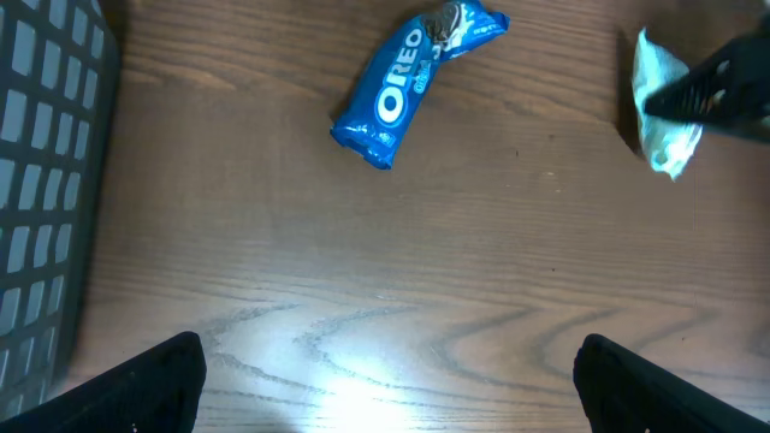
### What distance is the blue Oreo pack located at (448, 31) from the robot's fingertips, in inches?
Around 11.5 in

